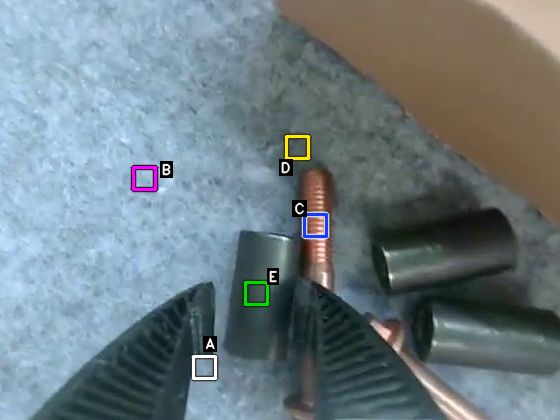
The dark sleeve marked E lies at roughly 128mm from the camera.
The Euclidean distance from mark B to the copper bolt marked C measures 57mm.
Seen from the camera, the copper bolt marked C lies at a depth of 134mm.
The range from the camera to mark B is 146mm.
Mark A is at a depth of 142mm.
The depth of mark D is 142mm.
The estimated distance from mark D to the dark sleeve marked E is 47mm.
